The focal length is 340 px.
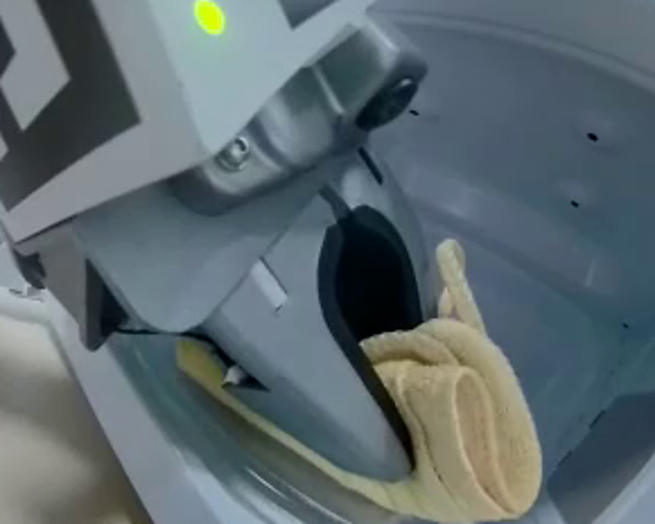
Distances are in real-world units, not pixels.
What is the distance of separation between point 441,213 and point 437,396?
0.242m

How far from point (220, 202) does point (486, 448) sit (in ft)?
0.391

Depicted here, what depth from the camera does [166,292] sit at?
73 millimetres

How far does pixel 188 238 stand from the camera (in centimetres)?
7.7

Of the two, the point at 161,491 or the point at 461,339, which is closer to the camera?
the point at 161,491

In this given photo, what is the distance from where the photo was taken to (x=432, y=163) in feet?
0.952

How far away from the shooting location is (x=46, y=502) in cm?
7.6

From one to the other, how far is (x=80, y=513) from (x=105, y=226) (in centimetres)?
11.3

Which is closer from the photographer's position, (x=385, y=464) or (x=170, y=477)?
(x=170, y=477)

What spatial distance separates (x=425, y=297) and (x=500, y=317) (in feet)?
0.675

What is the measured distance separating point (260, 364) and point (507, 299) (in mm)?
283

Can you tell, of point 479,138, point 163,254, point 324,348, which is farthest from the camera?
point 479,138

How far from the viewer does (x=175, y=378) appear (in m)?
0.121

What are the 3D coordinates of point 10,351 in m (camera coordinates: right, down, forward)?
(-0.178, 0.039, 0.135)

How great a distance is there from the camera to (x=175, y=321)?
0.242 ft

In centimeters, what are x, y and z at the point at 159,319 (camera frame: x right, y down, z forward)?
(-3.8, 1.2, 7.1)

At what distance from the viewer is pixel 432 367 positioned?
118 mm

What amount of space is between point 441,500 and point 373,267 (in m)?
0.094

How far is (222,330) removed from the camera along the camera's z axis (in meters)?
0.085

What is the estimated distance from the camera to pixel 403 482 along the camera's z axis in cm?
11.9

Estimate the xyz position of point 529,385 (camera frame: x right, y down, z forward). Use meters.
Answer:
(0.179, 0.092, 0.277)

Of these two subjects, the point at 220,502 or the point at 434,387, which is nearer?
the point at 220,502

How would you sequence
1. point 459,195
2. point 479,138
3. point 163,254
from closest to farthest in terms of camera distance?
point 163,254 → point 479,138 → point 459,195
